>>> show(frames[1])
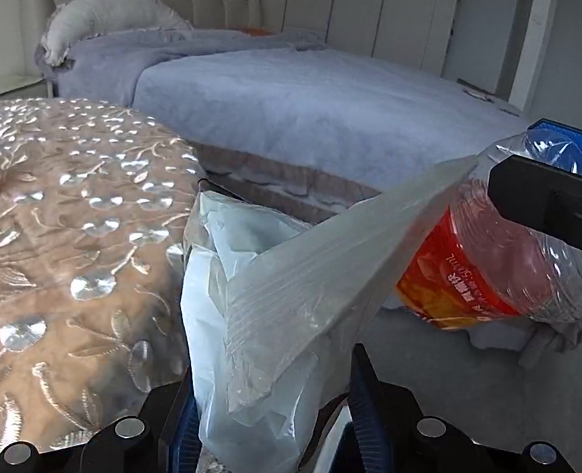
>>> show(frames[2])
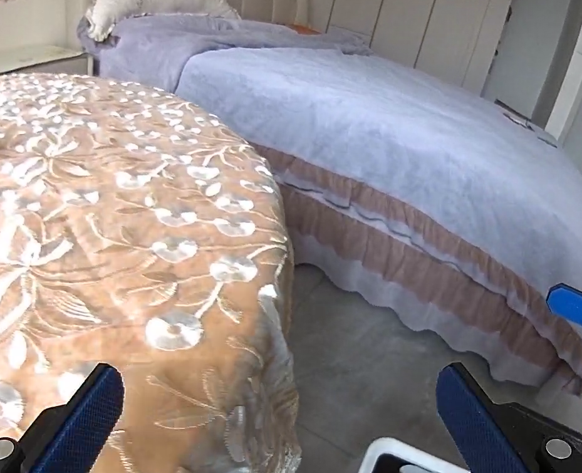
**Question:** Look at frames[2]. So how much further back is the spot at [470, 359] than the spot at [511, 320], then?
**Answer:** 126 millimetres.

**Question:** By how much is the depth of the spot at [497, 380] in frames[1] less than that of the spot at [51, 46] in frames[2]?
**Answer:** 326 millimetres.

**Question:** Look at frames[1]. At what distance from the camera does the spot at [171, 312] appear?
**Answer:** 191 millimetres.

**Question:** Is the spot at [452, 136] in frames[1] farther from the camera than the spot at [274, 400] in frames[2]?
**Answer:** Yep.

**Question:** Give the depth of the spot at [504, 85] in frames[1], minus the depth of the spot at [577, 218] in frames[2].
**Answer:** 2684 millimetres.

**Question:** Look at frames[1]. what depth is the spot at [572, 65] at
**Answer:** 2796 millimetres.

